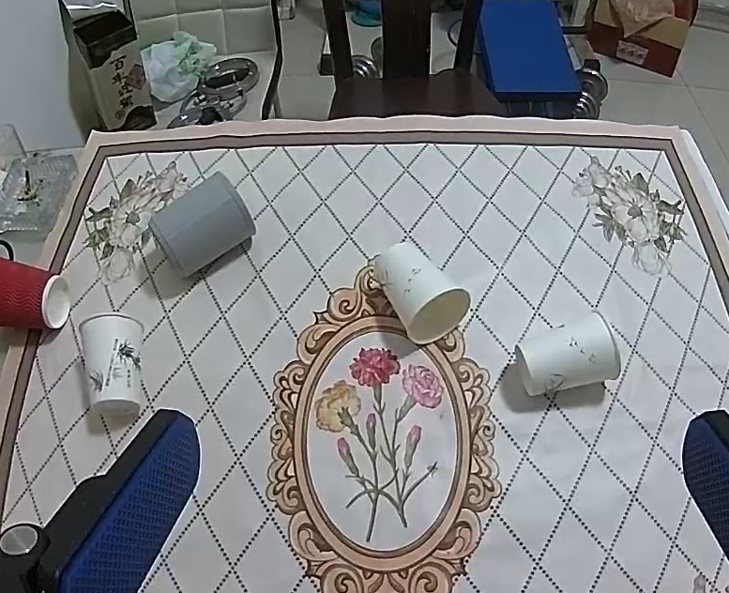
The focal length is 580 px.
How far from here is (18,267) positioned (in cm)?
59.8

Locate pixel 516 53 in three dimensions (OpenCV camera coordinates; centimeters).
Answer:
(47.6, -77.8, 169.6)

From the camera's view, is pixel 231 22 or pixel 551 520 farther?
pixel 231 22

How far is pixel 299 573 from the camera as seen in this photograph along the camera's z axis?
480mm

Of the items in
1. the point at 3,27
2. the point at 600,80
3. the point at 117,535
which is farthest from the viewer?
the point at 600,80

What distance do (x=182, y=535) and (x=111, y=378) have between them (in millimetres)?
165

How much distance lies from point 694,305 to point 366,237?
0.400 meters

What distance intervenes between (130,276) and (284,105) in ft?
4.585

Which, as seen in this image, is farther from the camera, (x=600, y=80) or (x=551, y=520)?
(x=600, y=80)

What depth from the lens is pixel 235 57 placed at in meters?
1.421

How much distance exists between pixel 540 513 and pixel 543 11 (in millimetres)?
1850

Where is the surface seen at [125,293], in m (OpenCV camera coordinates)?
(-0.288, 0.000, 0.655)

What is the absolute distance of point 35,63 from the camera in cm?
98.7

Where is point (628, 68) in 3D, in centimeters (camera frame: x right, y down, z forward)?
(105.0, -91.8, 202.8)

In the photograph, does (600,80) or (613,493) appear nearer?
(613,493)

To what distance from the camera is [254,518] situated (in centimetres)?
51.0

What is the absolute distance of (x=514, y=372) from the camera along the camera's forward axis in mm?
576

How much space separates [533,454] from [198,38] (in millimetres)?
1357

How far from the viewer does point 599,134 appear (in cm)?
76.5

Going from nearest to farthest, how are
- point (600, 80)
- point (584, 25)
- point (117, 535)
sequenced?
point (117, 535) < point (600, 80) < point (584, 25)

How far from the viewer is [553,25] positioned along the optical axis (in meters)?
1.776

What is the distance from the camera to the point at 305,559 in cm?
48.7

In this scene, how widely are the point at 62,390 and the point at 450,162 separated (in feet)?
1.841
